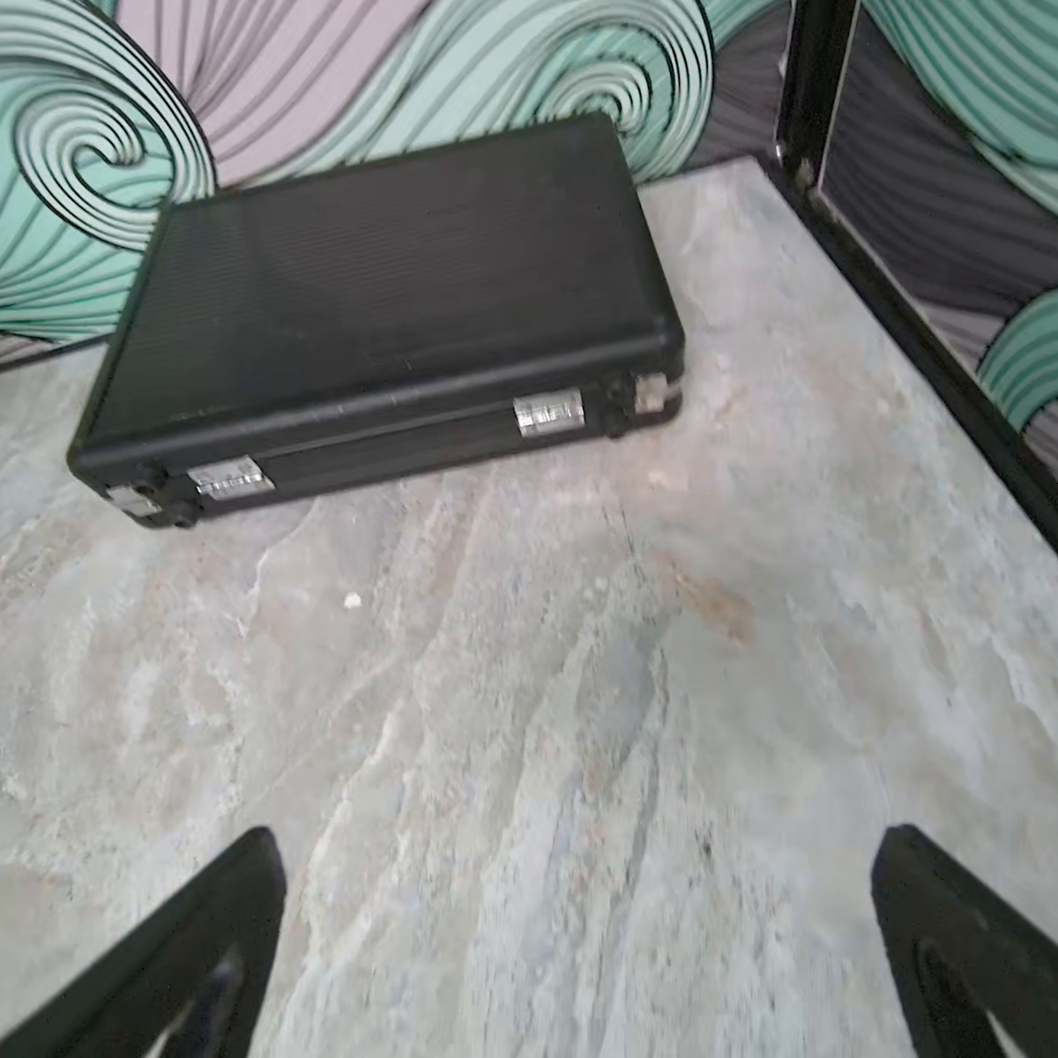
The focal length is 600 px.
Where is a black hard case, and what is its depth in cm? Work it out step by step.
Location: (350, 310)
Opposite edges: (96, 383), (659, 263)
Span in pixels = sqrt((659 - 96)**2 + (383 - 263)**2) = 576 px
Real span ~ 29.0 cm
Distance = focal length * real span / span in pixels = 600 * 29.0 / 576 = 30.2 cm
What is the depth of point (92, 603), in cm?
31.2
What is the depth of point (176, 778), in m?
0.262
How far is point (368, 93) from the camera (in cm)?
39.0
